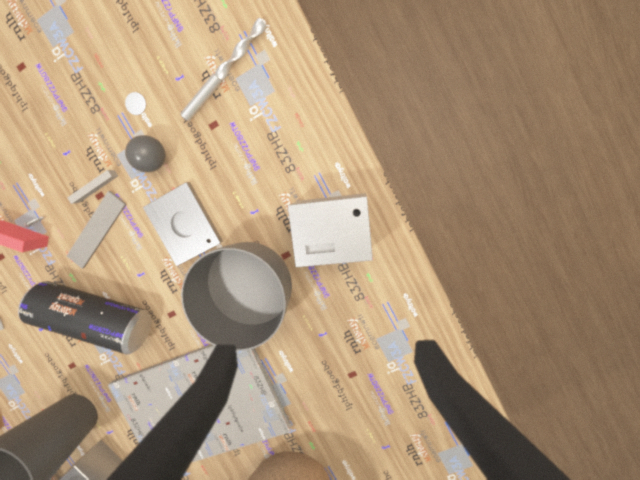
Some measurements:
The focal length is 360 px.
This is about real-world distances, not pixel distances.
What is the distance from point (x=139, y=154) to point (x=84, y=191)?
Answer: 0.101m
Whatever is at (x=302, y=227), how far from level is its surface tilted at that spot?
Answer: 0 degrees
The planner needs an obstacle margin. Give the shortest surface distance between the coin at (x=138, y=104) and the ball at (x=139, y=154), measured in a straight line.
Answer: 0.030m
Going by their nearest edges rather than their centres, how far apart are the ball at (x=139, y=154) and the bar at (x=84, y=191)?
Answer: 0.035m
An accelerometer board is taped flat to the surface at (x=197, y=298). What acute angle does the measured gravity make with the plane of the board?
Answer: 4 degrees
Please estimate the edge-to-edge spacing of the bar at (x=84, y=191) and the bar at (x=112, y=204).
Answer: 0.009m
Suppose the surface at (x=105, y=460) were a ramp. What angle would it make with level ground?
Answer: 90 degrees
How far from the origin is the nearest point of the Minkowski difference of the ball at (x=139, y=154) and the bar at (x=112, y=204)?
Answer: 0.051m
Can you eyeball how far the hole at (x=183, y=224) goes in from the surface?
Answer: 0.005m
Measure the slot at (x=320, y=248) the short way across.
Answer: 0.009m
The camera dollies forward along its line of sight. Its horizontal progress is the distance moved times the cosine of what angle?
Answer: 78 degrees
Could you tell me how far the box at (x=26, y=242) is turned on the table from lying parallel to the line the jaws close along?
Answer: 19 degrees
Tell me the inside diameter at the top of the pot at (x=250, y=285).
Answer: 0.107m
